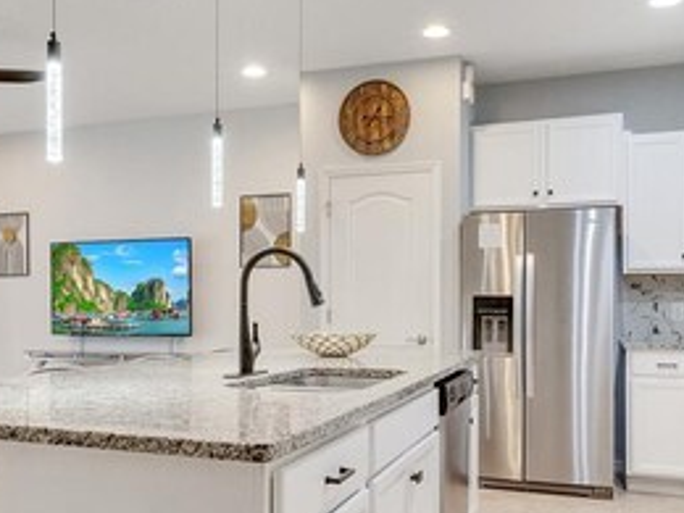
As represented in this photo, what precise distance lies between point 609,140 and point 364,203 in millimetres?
1583

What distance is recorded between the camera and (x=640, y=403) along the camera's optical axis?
15.2 feet

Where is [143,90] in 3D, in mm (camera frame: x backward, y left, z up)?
(-5584, 1510, 1237)

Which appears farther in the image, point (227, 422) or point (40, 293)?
point (40, 293)

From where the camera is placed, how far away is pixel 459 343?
475 centimetres

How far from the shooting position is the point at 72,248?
6.55 meters

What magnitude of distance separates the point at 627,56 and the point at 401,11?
67.0 inches

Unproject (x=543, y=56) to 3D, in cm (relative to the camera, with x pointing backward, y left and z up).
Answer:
(-488, -126, 126)

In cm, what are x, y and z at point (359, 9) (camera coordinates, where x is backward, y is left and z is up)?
(-404, -8, 131)

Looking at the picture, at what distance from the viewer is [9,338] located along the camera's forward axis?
6822mm

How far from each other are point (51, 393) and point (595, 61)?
13.9ft

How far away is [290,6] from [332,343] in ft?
6.23

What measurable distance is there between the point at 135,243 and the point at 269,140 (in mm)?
1477

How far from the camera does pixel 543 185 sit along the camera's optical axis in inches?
194

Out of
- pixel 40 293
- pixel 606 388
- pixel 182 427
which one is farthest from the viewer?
pixel 40 293

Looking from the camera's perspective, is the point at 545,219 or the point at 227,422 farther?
the point at 545,219

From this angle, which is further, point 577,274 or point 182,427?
point 577,274

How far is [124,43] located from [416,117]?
6.18 feet

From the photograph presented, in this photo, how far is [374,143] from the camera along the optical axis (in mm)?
4943

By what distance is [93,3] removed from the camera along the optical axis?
3903 mm

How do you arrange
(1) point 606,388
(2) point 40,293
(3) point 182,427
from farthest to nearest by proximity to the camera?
(2) point 40,293, (1) point 606,388, (3) point 182,427

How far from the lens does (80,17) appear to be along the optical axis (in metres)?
4.07

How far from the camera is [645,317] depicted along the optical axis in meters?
5.18
